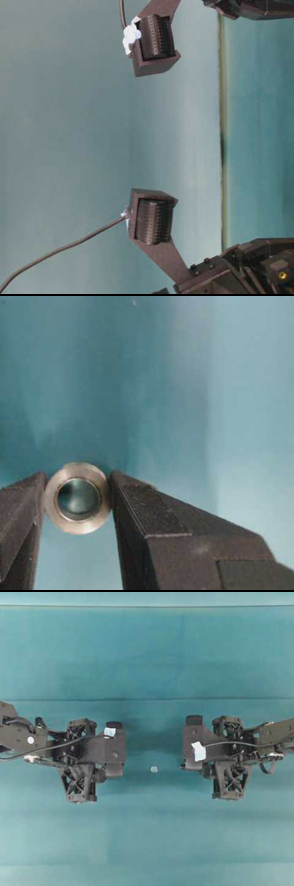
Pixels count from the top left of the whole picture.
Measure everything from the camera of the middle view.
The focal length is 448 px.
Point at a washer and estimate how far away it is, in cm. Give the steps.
Location: (78, 498)
Edges: (74, 462), (79, 534)
Apparent span = √((79 - 74)² + (534 - 462)²) = 72 px
Real span ≈ 2.5 cm
Depth = focal length × real span / apparent span = 448 × 2.5 / 72 = 15.6 cm
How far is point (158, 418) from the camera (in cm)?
16.5
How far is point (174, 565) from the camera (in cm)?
9.2
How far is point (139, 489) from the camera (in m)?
0.139
